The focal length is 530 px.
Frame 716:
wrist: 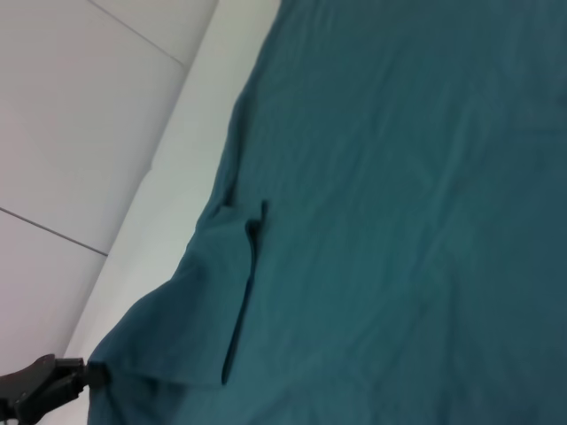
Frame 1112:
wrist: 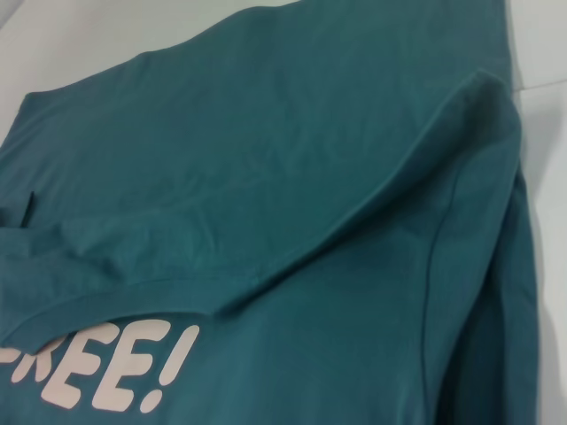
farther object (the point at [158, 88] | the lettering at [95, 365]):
the point at [158, 88]
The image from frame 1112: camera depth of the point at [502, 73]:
31.4 centimeters
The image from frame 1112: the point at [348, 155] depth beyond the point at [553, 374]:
12.7 centimeters
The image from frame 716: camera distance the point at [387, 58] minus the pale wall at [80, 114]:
-44.5 centimeters
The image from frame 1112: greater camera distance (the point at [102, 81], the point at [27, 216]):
the point at [102, 81]
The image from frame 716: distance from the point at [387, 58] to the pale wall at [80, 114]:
61.7 centimeters
